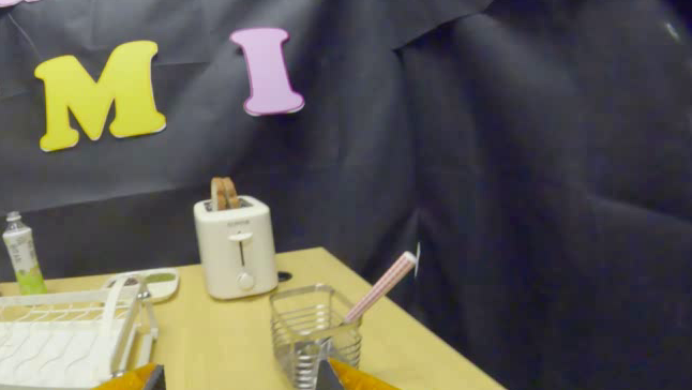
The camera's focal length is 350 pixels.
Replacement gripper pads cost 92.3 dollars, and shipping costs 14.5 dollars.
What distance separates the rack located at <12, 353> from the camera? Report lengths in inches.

9.8

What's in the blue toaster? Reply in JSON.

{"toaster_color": "white", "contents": "bread slices", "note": "the toaster is white, not blue"}

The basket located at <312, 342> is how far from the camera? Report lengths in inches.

11.0

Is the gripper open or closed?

It's open

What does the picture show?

A light wooden table holds a toaster with bread, a wire basket with a pink-handled utensil, a white rack and a bottle, in front of a dark cloth with the letters M and I on it.

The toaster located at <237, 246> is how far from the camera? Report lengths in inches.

20.5

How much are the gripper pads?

92.3 dollars

